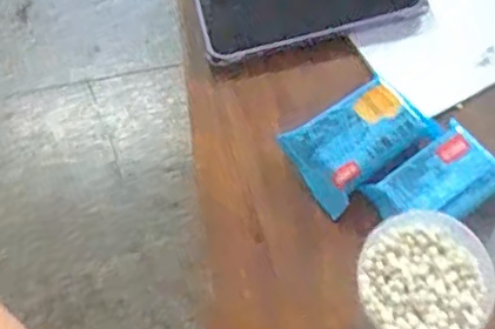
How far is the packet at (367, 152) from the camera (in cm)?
44.7
